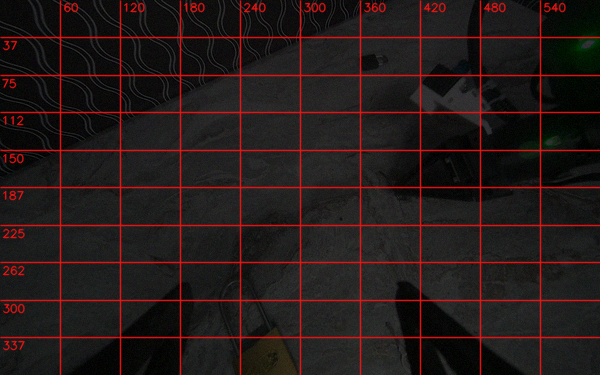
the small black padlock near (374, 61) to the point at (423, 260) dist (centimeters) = 34.0
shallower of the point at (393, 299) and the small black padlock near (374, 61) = point at (393, 299)
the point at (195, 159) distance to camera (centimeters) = 36.3
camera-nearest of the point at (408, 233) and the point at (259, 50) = point at (408, 233)
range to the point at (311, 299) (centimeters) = 25.3
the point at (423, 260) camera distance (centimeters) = 25.8
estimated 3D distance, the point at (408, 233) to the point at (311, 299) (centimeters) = 14.6
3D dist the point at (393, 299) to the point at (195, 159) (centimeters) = 35.0
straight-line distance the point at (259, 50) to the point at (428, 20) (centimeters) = 37.9
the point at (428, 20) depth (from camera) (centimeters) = 45.9
